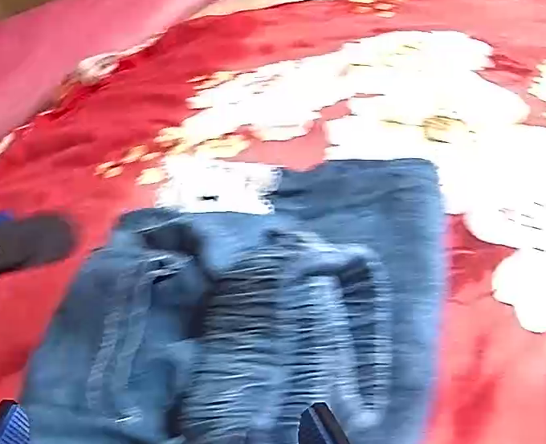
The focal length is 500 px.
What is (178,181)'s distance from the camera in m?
0.255

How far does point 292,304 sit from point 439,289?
0.070m

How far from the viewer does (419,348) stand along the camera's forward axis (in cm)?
18.0

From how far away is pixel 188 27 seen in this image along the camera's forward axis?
0.686 meters

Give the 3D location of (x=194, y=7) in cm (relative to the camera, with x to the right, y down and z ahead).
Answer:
(-13.8, -43.8, 92.7)

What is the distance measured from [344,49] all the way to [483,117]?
203 millimetres

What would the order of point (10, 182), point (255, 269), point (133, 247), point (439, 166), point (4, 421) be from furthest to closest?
1. point (10, 182)
2. point (439, 166)
3. point (133, 247)
4. point (255, 269)
5. point (4, 421)

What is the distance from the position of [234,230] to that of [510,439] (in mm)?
137

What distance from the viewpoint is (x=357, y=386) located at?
0.548 ft

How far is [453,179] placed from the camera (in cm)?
27.1

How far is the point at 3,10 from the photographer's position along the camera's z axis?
2.616 metres

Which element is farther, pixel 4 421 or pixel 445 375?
pixel 445 375

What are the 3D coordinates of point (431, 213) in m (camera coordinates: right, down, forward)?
(0.073, -0.005, 0.217)

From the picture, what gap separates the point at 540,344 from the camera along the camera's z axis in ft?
0.585

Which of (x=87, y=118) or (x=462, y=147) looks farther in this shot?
(x=87, y=118)

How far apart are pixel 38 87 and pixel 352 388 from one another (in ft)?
2.409

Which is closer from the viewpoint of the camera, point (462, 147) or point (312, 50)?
point (462, 147)

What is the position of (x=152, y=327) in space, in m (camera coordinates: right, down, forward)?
(-0.047, 0.041, 0.185)

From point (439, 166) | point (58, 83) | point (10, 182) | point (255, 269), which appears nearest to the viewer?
point (255, 269)

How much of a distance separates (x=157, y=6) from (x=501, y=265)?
0.833 meters

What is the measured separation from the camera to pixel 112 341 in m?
0.185

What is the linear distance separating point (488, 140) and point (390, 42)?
0.200 m

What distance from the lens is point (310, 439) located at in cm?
10.8
